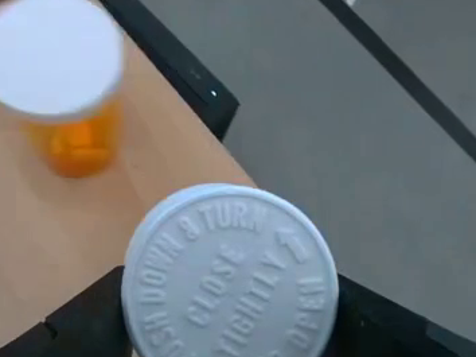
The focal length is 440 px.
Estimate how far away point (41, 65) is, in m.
0.134
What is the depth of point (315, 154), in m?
1.250
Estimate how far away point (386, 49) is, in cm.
137.5
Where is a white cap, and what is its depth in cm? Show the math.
Pixel: (231, 274)
Endpoints: (123, 294), (338, 294)
Size in the image = 338 − 123 = 215 px
Actual size ≈ 4.3 cm
Depth = focal length × actual size / size in the image = 440 × 4.3 / 215 = 8.8 cm
